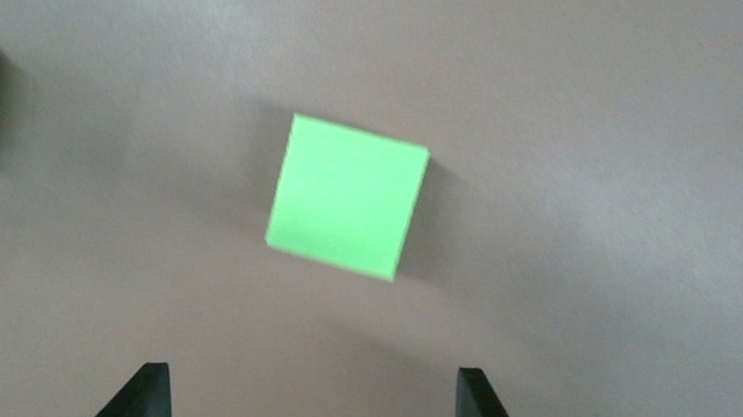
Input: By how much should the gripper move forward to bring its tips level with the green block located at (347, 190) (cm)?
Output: Estimated 5.8cm.
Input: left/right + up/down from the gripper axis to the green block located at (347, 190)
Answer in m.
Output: Go 0.012m right and 0.065m up.
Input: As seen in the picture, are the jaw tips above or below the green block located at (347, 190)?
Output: In the picture, the jaw tips are below the green block located at (347, 190).
